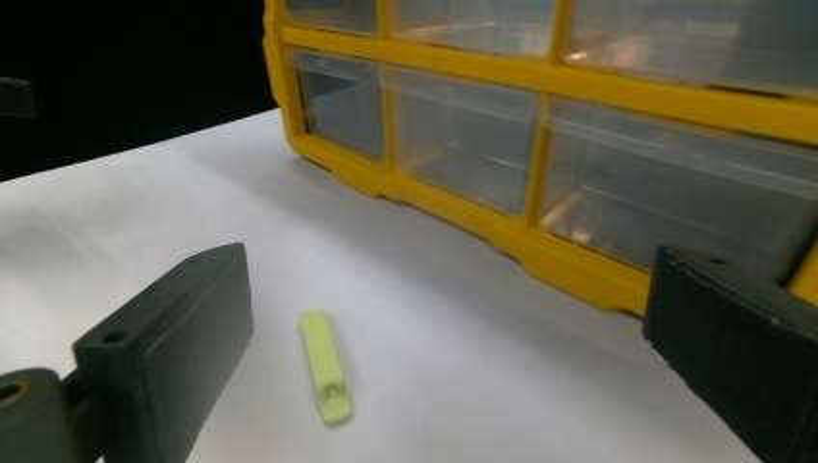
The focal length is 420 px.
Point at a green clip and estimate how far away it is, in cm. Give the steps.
Pixel: (325, 369)
Edge pixels: (311, 371), (341, 363)
Size in pixels = sqrt((341 - 311)^2 + (371 - 363)^2) = 31 px
Real size ≈ 1.4 cm
Depth = focal length * real size / size in pixels = 420 * 1.4 / 31 = 19.0 cm
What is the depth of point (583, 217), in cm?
23.3
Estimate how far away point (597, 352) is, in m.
0.21
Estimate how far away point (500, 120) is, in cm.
24.4
